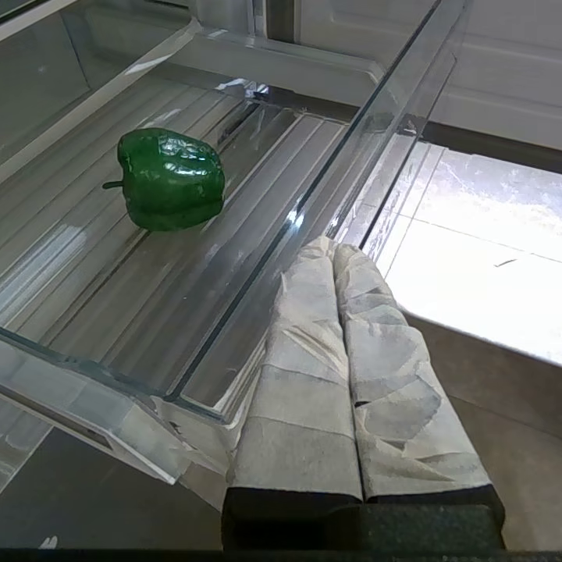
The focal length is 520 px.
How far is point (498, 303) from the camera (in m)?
1.468
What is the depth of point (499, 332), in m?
1.402
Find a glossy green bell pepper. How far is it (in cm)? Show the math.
Position in the image: (171, 179)
Opposite edges: (121, 167), (223, 202)
Size in the image = √((223 - 121)² + (202 - 167)²) = 108 px
True size ≈ 8.2 cm
Distance from the camera = focal length · true size / size in the image = 520 · 8.2 / 108 = 39.5 cm
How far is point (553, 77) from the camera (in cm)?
49.7
